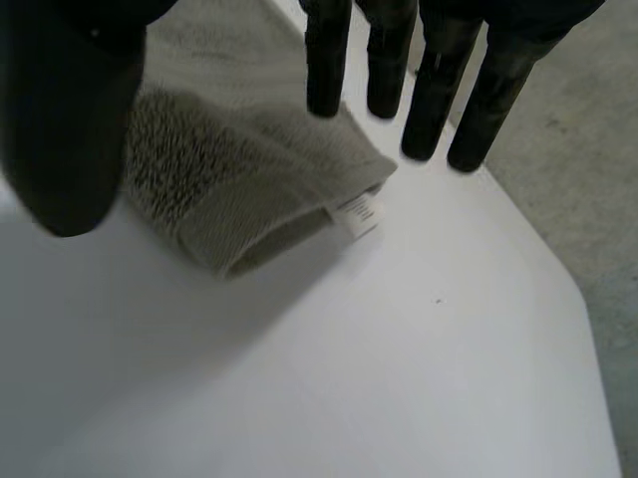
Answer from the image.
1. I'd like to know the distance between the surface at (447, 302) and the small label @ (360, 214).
9 centimetres
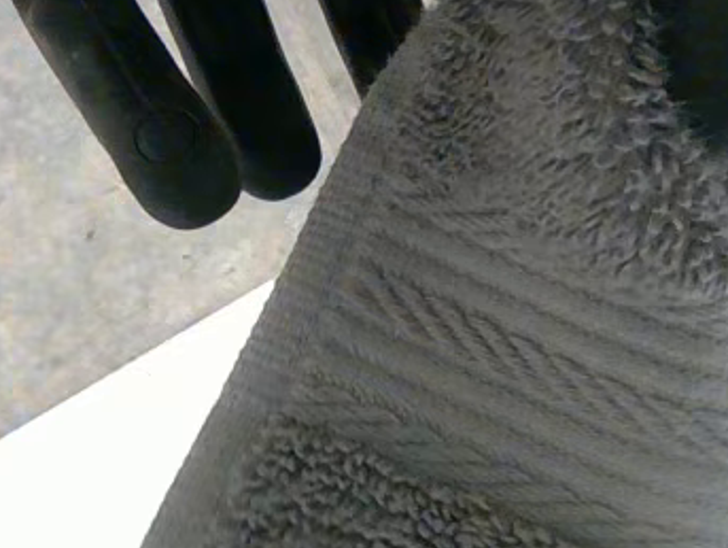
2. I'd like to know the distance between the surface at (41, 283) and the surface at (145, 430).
17 centimetres
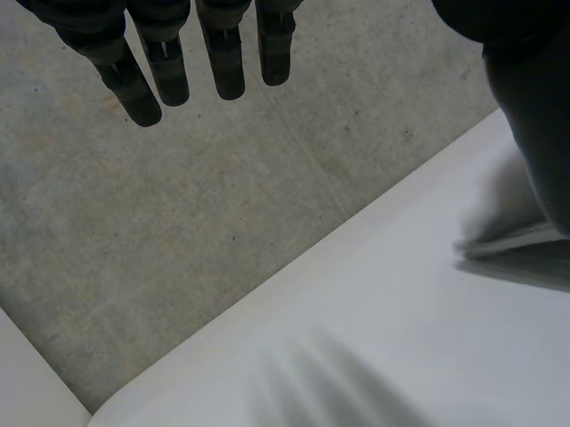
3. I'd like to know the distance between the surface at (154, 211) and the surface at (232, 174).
15 centimetres
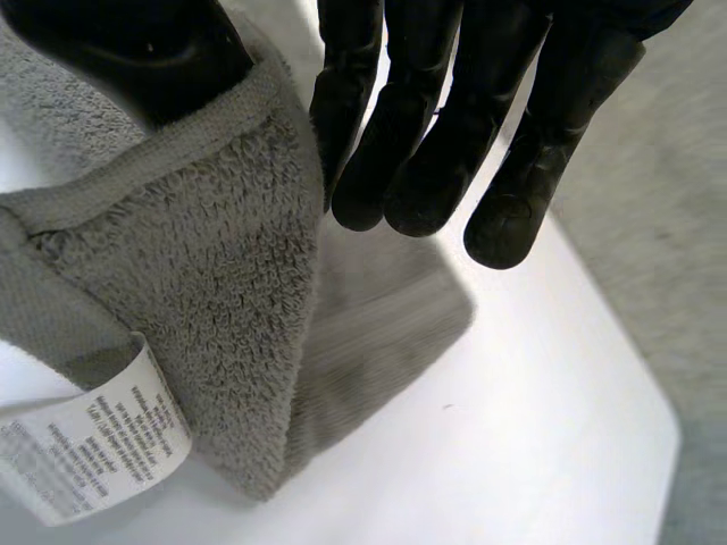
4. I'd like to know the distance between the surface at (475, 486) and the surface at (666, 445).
39 centimetres
